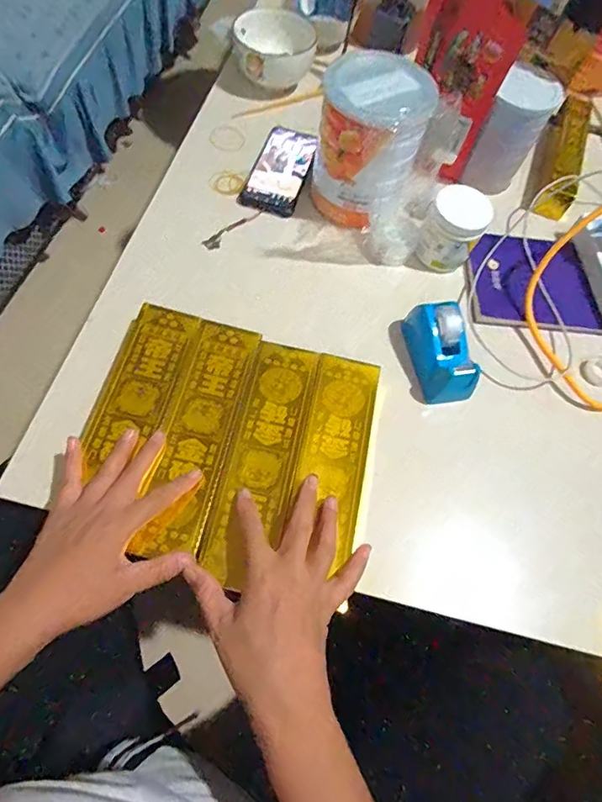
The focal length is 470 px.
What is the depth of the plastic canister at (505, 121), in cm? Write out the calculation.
Edges: (541, 73), (475, 189)
Actual size across the line of sight ≈ 18.6 cm
Size in pixels = sqrt((541 - 475)^2 + (189 - 73)^2) = 133 px
Depth = focal length * actual size / size in pixels = 470 * 18.6 / 133 = 65.7 cm
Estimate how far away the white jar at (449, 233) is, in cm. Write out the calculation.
Edges: (474, 188), (427, 269)
Actual size across the line of sight ≈ 11.7 cm
Size in pixels = sqrt((474 - 427)^2 + (269 - 188)^2) = 94 px
Depth = focal length * actual size / size in pixels = 470 * 11.7 / 94 = 58.5 cm
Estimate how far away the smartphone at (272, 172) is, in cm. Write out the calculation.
Edges: (294, 130), (262, 212)
Actual size across the line of sight ≈ 12.5 cm
Size in pixels = sqrt((294 - 262)^2 + (212 - 130)^2) = 88 px
Depth = focal length * actual size / size in pixels = 470 * 12.5 / 88 = 66.8 cm
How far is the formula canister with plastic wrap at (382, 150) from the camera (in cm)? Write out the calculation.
Edges: (381, 51), (360, 230)
Actual size across the line of sight ≈ 22.6 cm
Size in pixels = sqrt((381 - 360)^2 + (230 - 51)^2) = 180 px
Depth = focal length * actual size / size in pixels = 470 * 22.6 / 180 = 59.0 cm
